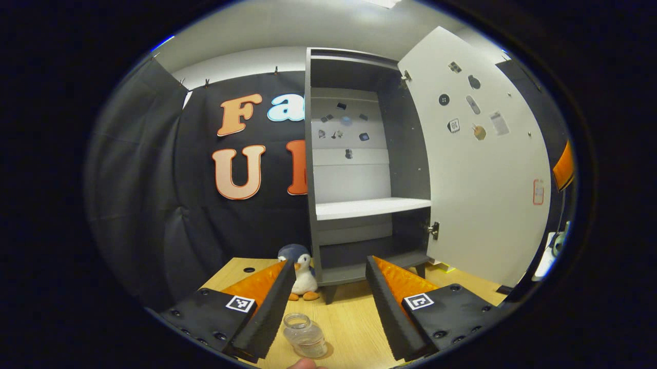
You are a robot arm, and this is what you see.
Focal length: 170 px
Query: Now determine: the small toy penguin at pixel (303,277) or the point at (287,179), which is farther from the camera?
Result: Comparing the small toy penguin at pixel (303,277) with the point at (287,179), the object at greater depth is the point at (287,179).
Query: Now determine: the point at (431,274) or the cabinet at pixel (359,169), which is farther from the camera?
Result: Comparing the point at (431,274) with the cabinet at pixel (359,169), the object at greater depth is the cabinet at pixel (359,169).
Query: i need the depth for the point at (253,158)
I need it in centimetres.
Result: Seen from the camera, the point at (253,158) lies at a depth of 78.7 centimetres.
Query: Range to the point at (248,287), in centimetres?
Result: From where the picture was taken, the point at (248,287) is about 8.6 centimetres away.
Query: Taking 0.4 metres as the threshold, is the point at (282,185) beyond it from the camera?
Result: yep
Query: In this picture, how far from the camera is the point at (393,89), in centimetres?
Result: The camera sees the point at (393,89) at a depth of 54.0 centimetres.
